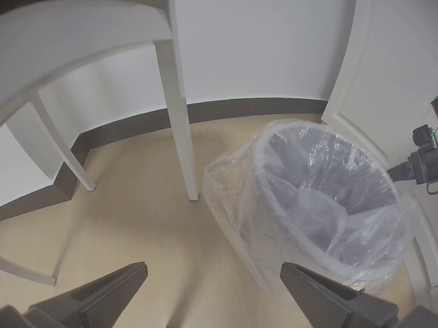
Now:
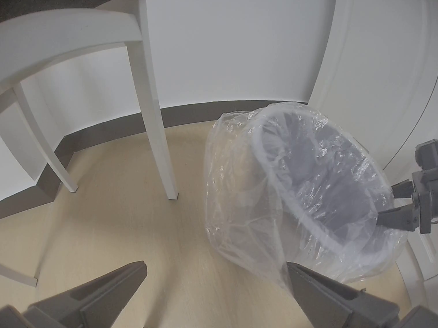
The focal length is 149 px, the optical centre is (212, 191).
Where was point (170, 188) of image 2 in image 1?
[192, 187]
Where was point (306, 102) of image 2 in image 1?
[326, 100]
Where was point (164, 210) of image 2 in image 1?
[186, 211]
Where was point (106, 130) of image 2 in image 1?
[122, 128]
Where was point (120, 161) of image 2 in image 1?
[138, 160]
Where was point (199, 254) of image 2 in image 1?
[221, 256]
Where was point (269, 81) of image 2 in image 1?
[288, 79]
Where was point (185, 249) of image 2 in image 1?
[208, 250]
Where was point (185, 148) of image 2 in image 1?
[204, 147]
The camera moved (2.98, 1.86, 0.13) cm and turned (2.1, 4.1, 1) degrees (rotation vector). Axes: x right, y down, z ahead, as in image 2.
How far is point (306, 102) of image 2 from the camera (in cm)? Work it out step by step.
Match in image 1: (326, 100)
Lens distortion: too large to triangulate
Depth by eye ≈ 73.5 cm
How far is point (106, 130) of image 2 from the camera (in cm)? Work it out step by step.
Match in image 1: (122, 128)
Lens distortion: too large to triangulate
Depth by eye ≈ 53.3 cm
